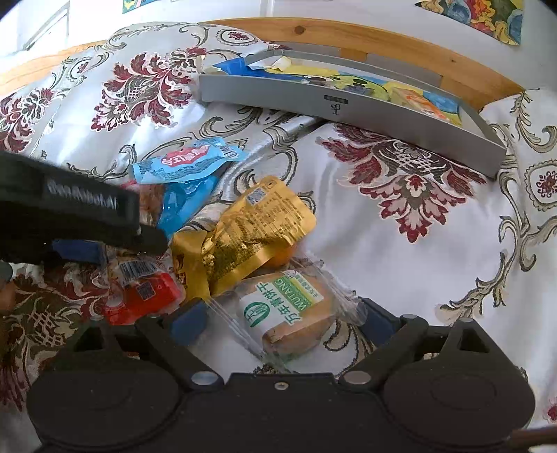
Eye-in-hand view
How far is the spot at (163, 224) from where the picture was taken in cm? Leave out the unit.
18.7
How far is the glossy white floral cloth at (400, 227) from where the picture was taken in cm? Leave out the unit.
17.7
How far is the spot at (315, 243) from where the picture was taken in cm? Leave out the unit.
18.3
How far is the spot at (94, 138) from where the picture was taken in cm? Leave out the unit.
23.0
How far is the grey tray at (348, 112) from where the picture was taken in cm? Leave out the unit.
22.2
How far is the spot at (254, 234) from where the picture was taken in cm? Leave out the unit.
15.7
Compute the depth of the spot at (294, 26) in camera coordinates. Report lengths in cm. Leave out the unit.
36.4
